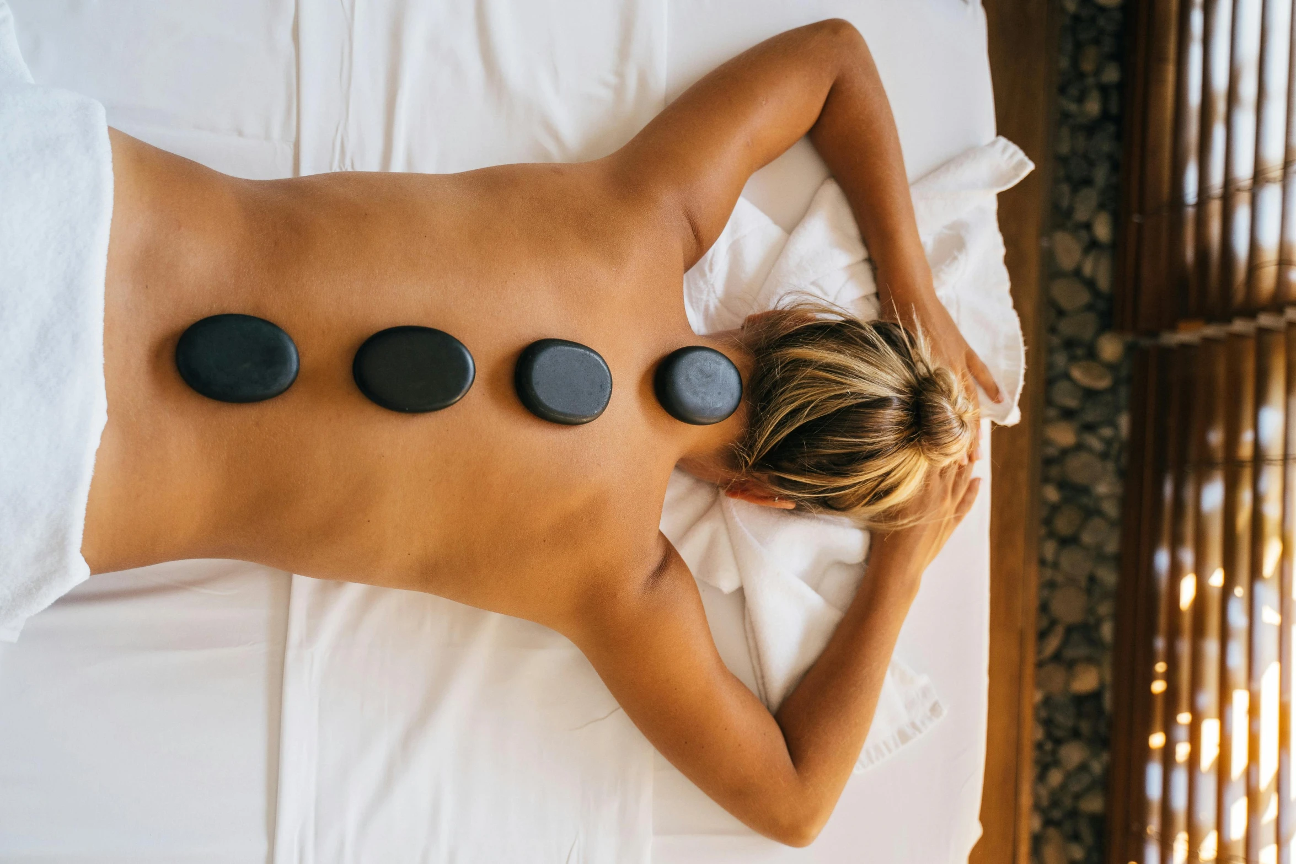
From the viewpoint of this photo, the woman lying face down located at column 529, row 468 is 32.9 inches away.
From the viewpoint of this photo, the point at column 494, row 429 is 32.6 inches away.
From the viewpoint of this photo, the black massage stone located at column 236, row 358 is 30.0 inches away.
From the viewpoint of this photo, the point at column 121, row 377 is 29.8 inches away.
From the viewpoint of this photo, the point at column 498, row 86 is 41.8 inches away.
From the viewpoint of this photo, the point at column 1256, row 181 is 48.5 inches away.
